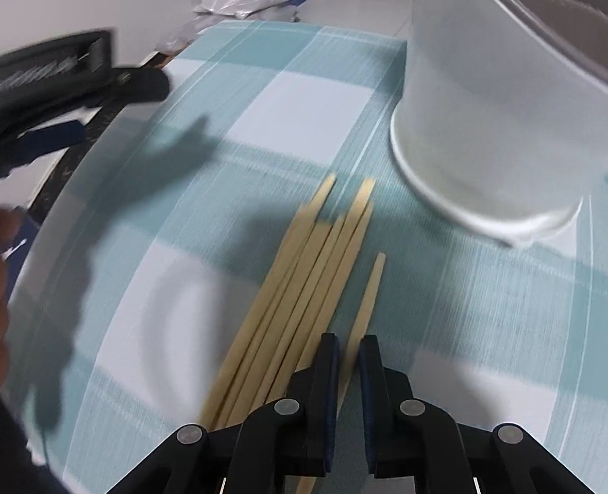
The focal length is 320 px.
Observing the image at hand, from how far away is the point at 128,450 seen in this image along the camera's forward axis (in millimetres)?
111

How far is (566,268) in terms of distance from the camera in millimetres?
121

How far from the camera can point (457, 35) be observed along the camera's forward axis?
0.219ft

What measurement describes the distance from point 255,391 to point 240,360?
0.01m

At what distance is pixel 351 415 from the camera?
11.0cm

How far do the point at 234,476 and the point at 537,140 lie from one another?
0.12m

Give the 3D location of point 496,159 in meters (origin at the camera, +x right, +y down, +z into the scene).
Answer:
(0.064, -0.031, 0.090)

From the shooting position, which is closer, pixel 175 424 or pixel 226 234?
pixel 175 424

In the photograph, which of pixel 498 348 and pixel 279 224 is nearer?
pixel 498 348

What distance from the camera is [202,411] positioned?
0.381 ft

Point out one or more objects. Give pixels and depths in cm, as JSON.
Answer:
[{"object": "counter", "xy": [290, 112], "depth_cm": 18.3}]

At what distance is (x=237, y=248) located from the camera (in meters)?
0.15

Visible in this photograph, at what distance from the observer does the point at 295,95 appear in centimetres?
18.9

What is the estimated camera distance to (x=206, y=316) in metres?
0.14

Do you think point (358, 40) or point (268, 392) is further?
point (358, 40)

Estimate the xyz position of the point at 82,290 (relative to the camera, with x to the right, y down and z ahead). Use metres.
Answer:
(-0.129, 0.022, 0.149)

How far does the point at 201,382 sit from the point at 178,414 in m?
0.02

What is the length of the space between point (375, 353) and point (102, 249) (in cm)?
15.6
